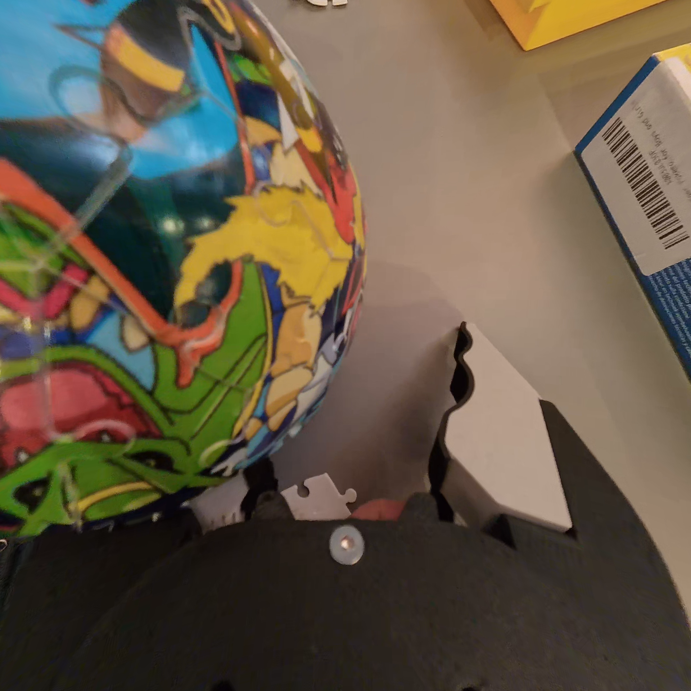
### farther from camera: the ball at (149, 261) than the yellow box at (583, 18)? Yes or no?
no

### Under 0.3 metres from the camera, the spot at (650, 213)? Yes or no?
yes

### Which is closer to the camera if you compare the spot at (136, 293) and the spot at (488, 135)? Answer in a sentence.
It's the spot at (136, 293).

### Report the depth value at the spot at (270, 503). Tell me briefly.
0.058 metres.

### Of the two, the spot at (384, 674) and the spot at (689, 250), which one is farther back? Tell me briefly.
Probably the spot at (689, 250).

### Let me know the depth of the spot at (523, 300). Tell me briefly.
About 0.150 metres.

